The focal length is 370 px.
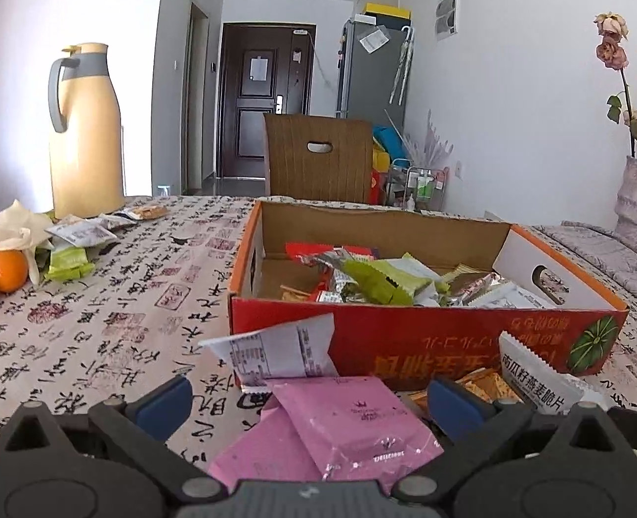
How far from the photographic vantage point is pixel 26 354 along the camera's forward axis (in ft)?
0.717

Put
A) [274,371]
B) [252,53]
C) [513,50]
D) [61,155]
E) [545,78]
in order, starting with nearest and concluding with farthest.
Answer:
1. [274,371]
2. [61,155]
3. [545,78]
4. [513,50]
5. [252,53]

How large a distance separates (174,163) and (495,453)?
3450 millimetres

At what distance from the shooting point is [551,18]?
0.967 m

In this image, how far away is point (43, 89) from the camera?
2131mm

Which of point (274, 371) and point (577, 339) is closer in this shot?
point (274, 371)

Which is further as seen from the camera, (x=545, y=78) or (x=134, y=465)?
(x=545, y=78)

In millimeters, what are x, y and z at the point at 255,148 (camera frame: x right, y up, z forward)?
(-806, 1436, 4584)

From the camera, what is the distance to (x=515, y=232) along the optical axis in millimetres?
422

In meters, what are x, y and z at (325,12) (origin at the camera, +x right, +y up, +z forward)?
(0.103, 3.134, 3.927)

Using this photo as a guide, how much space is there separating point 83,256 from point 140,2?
273.2cm

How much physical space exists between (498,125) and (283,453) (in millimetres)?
1726

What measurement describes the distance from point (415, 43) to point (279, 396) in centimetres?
314.1

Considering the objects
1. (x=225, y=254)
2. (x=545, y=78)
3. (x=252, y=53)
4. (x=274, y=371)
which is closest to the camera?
(x=274, y=371)

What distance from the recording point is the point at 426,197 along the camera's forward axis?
6.620ft

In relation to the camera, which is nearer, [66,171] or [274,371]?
[274,371]

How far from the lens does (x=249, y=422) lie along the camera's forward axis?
0.200 metres

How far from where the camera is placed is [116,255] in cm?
40.6

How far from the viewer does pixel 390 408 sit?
0.570ft

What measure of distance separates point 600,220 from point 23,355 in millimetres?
1276

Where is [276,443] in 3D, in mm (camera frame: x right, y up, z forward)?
(-21, -89, 163)

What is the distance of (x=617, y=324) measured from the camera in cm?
23.3

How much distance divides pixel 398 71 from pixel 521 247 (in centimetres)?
288.0
